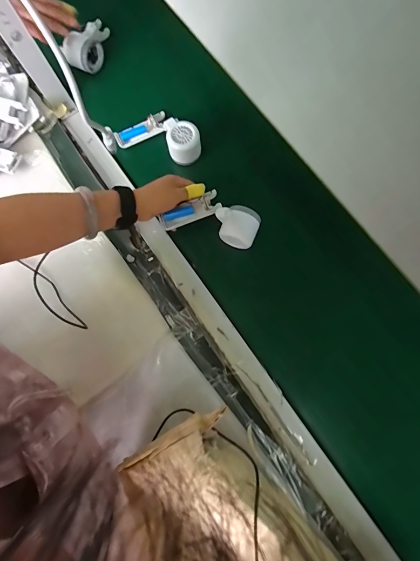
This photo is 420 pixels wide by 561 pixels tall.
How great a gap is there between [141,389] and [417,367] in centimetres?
53.0

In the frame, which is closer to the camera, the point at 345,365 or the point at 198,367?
the point at 198,367

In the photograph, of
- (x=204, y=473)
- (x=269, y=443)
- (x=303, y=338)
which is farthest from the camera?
(x=303, y=338)

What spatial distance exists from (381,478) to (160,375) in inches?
16.04

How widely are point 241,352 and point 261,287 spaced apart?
16.3 cm

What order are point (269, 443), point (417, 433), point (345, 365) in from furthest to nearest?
point (345, 365) → point (417, 433) → point (269, 443)

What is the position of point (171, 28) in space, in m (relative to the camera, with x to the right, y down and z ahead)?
(-0.070, -0.454, 0.582)

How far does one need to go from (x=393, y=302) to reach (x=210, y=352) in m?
0.46

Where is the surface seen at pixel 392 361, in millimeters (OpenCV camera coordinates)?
(379, 167, 670)

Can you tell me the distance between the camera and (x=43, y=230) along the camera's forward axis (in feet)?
1.40

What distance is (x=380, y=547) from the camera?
0.46 metres

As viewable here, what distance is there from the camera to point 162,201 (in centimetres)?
50.7

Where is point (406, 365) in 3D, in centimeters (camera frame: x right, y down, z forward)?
(39.4, 17.1, 64.9)

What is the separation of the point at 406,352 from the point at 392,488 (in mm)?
262

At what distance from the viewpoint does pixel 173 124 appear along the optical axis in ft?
1.87

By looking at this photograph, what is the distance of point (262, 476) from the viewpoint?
0.46 meters

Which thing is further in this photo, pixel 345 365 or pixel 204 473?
pixel 345 365

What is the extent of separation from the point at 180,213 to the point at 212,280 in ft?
0.53

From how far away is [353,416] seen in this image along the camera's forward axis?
2.127ft

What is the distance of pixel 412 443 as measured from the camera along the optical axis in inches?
21.64

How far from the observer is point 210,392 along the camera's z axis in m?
0.51

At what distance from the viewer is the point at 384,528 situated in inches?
18.75

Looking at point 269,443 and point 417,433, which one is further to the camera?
point 417,433
